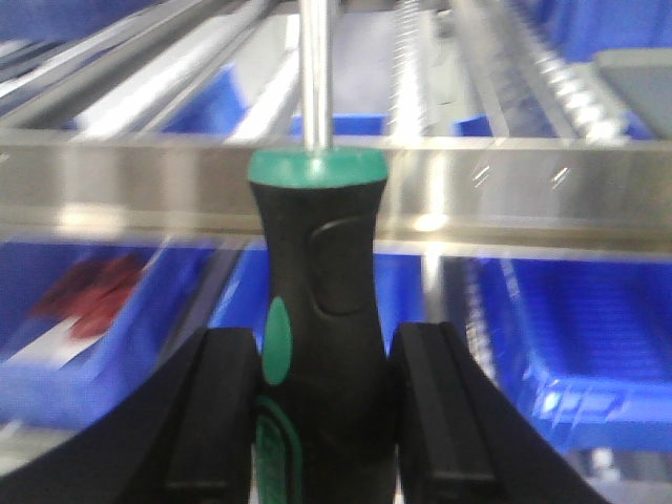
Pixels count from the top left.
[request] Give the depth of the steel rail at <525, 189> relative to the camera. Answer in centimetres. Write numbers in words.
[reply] thirty-nine centimetres
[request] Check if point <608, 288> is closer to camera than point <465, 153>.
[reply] no
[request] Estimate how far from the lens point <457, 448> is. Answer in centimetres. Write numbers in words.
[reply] eight centimetres
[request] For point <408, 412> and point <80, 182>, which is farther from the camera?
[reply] point <80, 182>
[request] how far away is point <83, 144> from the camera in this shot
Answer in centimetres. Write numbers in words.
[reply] forty-four centimetres
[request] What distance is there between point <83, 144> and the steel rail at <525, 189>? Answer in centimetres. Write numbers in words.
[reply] thirty-six centimetres
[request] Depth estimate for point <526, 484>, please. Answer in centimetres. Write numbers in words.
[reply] seven centimetres
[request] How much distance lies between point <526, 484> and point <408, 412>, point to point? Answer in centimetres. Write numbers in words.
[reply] three centimetres
